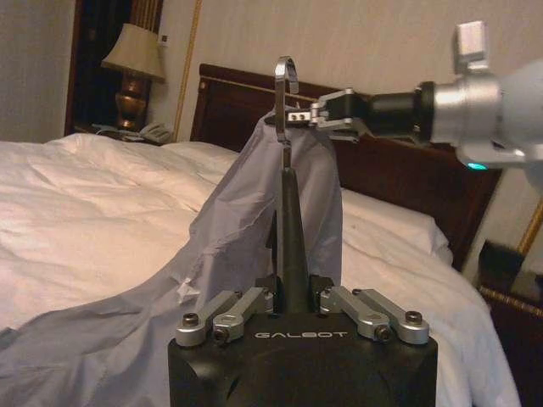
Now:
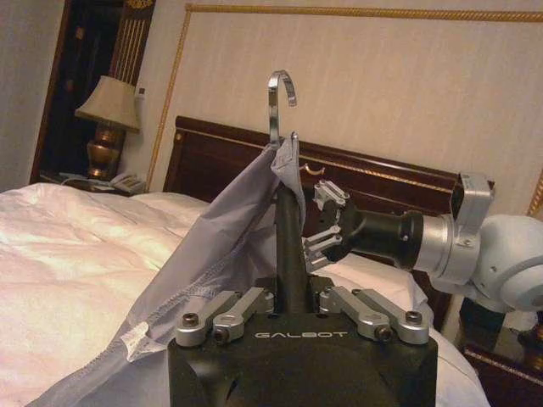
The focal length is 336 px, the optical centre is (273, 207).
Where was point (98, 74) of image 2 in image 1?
[121, 21]
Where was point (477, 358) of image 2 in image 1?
[492, 295]
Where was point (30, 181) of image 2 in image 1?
[64, 133]
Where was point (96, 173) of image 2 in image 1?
[125, 124]
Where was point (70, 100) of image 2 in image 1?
[95, 50]
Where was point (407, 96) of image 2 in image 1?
[440, 33]
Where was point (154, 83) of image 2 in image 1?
[176, 29]
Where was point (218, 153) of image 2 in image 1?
[242, 100]
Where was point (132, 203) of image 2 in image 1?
[163, 152]
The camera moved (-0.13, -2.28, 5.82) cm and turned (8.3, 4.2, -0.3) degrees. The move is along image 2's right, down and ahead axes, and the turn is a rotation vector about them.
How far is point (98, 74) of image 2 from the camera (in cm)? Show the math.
Match in image 1: (121, 21)
Lens distortion: small
Without the rotation = (121, 21) rotated by (-8.3, -4.2, 0.3) degrees = (103, 74)
Disparity in x = 103 - 98 = 5 px, too small to triangulate
Depth ~ 332.1 cm
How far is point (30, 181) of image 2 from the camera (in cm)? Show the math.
Match in image 1: (64, 133)
Lens distortion: small
Without the rotation = (64, 133) rotated by (-8.3, -4.2, 0.3) degrees = (34, 179)
Disparity in x = 34 - 30 = 4 px, too small to triangulate
Depth ~ 327.8 cm
